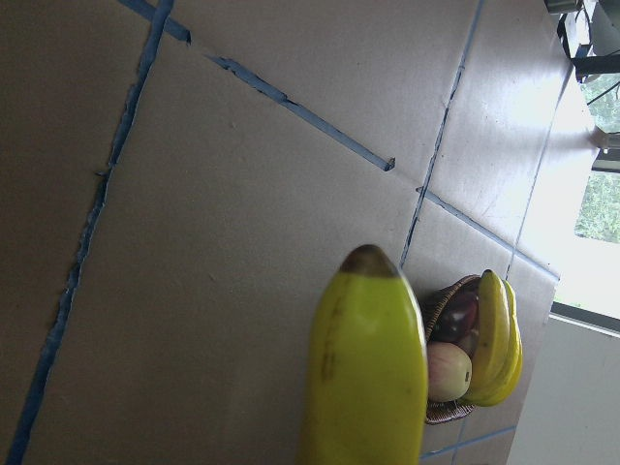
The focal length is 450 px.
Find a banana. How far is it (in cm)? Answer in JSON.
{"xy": [491, 349], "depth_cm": 62.7}
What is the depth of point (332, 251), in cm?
48.3
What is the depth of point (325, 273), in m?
0.48
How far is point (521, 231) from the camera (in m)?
0.90
